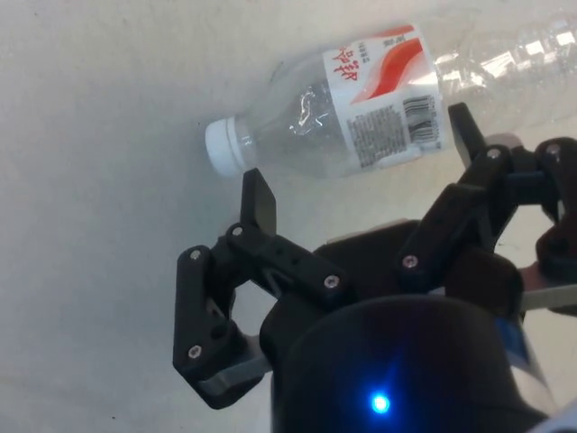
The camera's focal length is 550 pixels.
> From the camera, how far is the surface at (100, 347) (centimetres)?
The camera is 45.8 centimetres from the surface at (100, 347).
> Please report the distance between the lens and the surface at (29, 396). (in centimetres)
50.0 centimetres or so.
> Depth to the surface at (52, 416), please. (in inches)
Approximately 20.6 inches.
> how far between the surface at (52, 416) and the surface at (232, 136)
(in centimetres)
Around 37.9 centimetres, point to point.
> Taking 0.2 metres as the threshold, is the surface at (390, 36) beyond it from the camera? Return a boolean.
true
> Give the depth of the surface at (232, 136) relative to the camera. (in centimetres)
The camera is 28.9 centimetres from the surface at (232, 136).
